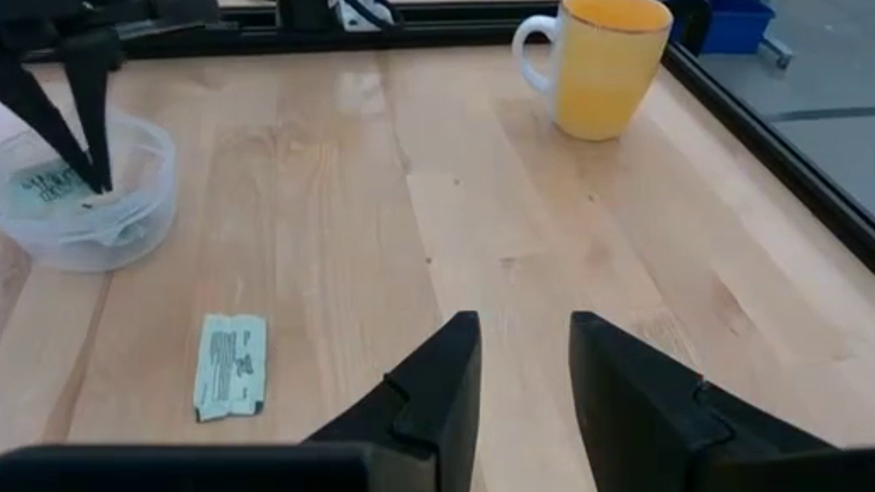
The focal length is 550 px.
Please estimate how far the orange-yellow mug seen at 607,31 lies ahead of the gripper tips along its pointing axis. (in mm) 317 millimetres
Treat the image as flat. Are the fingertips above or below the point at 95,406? above
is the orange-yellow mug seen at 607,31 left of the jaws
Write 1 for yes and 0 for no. 0
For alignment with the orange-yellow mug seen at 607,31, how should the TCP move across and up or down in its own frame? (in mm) right: 87 millimetres, up: 57 millimetres
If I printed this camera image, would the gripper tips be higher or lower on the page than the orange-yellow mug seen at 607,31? lower
